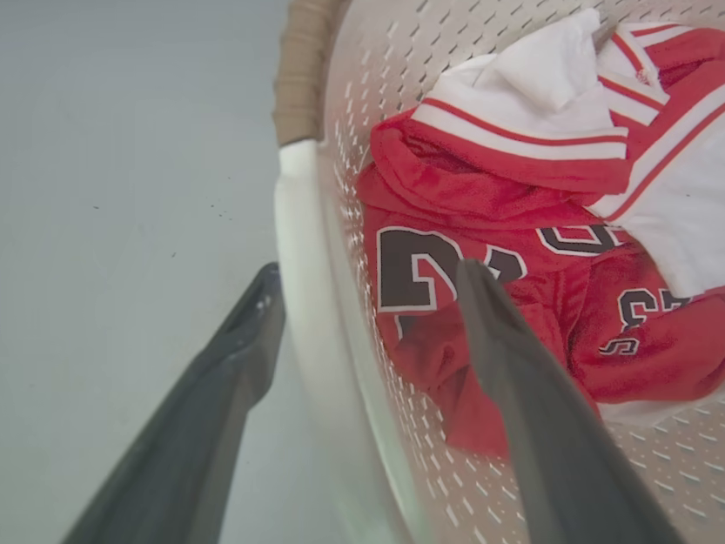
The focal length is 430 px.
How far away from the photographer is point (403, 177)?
0.770 ft

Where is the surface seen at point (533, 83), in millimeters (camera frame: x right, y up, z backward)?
(88, 97, -209)

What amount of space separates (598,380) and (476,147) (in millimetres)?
147

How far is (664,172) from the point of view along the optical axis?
0.21 meters

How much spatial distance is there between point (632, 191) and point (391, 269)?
0.453 ft

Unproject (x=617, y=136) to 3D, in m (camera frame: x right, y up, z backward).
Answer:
(0.134, 0.072, -0.213)

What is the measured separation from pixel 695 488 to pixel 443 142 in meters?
0.21

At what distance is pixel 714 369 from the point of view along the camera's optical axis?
22.4 centimetres

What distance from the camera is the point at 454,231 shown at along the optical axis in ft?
0.82

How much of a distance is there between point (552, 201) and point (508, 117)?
0.05 meters

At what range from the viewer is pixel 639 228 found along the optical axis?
22.3 centimetres

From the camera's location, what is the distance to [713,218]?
0.22 meters

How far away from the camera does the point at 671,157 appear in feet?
0.70

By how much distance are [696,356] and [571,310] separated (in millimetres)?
68

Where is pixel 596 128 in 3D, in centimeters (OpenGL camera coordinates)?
(12.5, 7.7, -21.6)

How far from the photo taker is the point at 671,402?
23.5cm

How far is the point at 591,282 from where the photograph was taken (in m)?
0.24

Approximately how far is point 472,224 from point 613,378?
0.381ft
